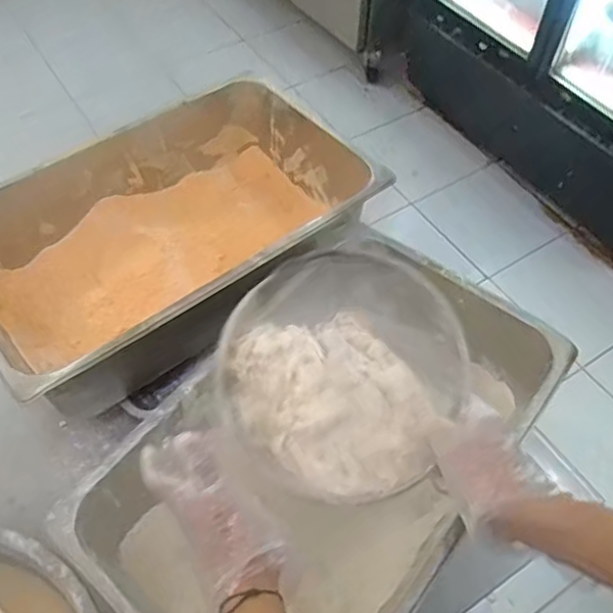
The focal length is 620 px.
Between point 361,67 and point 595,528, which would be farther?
point 361,67

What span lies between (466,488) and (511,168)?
1870 mm

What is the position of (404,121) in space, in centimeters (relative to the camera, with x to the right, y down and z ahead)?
(38.4, -72.9, 243.1)

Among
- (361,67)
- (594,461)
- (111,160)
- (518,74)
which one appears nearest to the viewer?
(111,160)

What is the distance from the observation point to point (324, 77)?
260.4cm

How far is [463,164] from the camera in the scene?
2.285 m

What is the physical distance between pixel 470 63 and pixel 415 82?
0.965 feet

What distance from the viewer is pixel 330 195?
0.936 meters

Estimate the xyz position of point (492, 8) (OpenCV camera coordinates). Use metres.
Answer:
(0.618, -0.987, 2.055)

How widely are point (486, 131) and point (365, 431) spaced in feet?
6.139

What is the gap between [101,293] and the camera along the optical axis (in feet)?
2.776

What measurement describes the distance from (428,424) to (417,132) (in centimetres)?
201.2

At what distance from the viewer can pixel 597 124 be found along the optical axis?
1.892 meters

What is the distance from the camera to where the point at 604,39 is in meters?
1.786

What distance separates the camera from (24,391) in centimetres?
62.5

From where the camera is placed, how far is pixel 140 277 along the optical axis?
0.859m

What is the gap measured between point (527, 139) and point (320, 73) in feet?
3.170

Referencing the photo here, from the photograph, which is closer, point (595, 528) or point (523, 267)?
point (595, 528)

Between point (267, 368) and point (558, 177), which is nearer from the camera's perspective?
point (267, 368)

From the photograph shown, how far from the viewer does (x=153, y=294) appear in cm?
84.9

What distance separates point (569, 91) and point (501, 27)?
13.41 inches

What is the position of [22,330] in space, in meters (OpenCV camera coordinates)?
(-0.380, 0.032, 0.822)

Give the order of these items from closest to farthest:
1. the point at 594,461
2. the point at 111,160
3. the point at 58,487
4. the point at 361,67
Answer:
1. the point at 58,487
2. the point at 111,160
3. the point at 594,461
4. the point at 361,67
